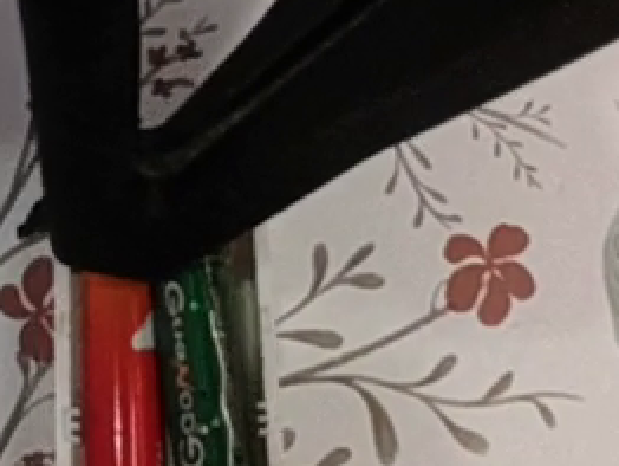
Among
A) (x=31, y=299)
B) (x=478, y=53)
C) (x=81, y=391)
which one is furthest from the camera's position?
(x=31, y=299)

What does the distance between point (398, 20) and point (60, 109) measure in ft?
0.110

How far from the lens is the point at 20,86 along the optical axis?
0.130 m

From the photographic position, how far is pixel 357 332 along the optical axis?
0.130m

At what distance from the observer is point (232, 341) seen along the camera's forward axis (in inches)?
4.08

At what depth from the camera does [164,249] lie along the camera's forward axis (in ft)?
0.309

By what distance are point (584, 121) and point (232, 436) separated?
0.304ft

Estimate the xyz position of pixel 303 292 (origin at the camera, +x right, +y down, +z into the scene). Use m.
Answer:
(-0.001, 0.009, 0.130)

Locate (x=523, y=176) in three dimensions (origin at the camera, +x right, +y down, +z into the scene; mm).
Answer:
(39, -9, 144)

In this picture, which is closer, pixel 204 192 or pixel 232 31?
pixel 204 192

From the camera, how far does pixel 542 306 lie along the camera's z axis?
0.452 ft

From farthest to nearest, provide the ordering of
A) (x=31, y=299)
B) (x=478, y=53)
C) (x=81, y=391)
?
(x=31, y=299) > (x=81, y=391) > (x=478, y=53)

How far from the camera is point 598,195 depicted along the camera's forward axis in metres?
0.146

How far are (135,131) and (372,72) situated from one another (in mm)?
24

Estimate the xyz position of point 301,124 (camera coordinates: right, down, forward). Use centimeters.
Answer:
(-0.1, -1.1, 8.2)

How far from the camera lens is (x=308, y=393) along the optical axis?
0.126m

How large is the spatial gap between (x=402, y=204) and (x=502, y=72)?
0.213ft

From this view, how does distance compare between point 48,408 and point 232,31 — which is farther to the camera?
point 232,31

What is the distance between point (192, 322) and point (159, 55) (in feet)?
0.184

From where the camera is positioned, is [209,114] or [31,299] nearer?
[209,114]

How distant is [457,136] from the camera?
14.4 centimetres

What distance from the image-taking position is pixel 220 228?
9.3 centimetres

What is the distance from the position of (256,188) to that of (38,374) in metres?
0.054
